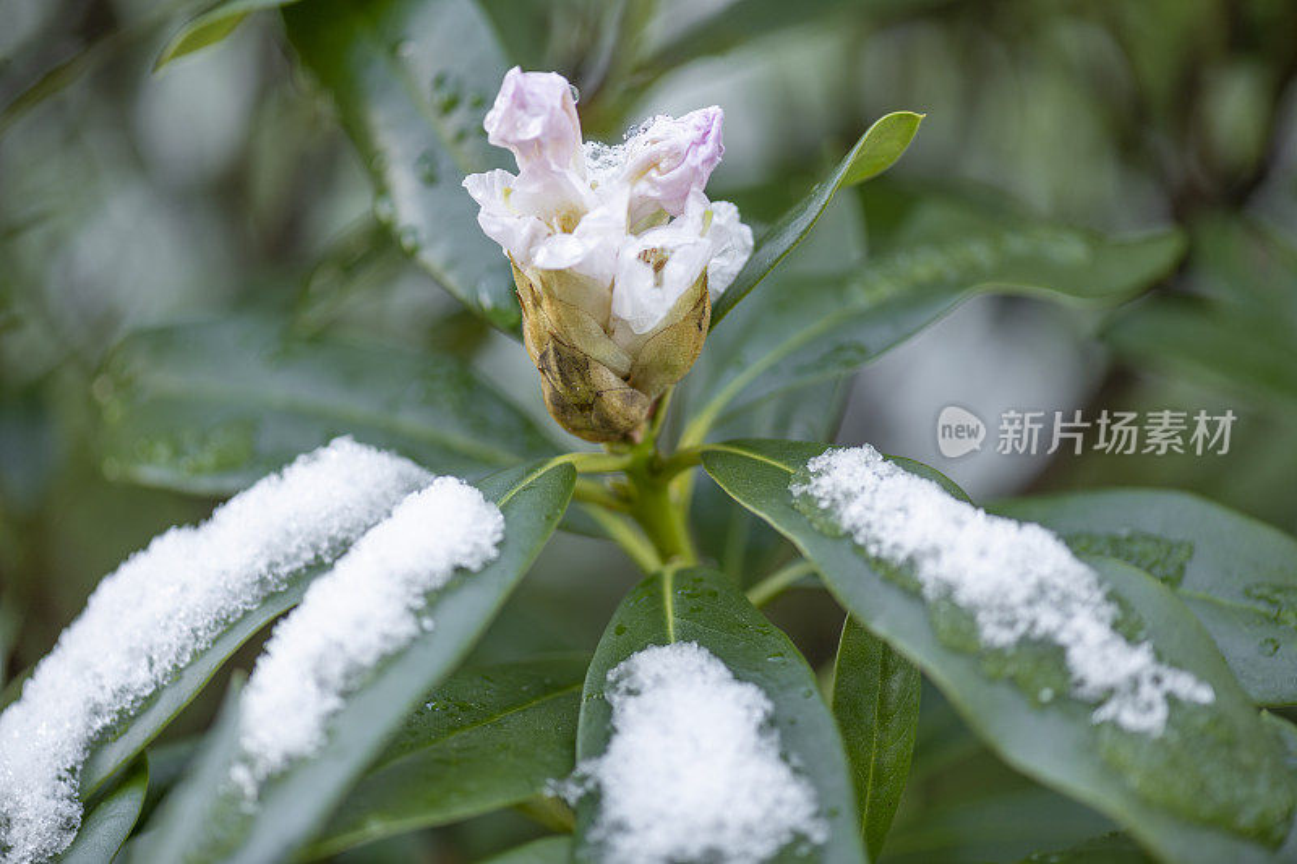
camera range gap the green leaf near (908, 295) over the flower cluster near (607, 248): 64 millimeters
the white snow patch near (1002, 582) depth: 158 millimeters
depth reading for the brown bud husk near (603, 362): 180 millimeters
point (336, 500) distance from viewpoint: 186 millimeters
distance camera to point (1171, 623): 159 millimeters
